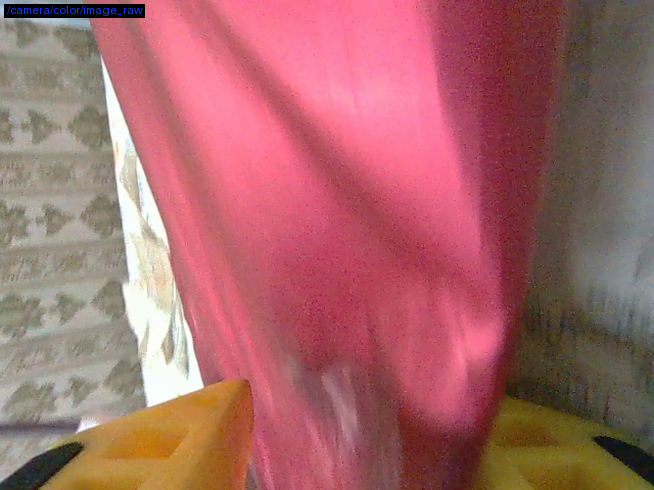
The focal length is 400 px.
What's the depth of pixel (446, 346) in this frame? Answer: 0.083 m
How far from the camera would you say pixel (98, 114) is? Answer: 0.641 m
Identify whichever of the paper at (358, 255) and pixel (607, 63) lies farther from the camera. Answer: The paper at (358, 255)
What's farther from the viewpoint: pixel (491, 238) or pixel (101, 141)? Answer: Pixel (101, 141)
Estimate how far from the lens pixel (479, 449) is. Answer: 0.061 m
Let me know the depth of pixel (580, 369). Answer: 0.071 m
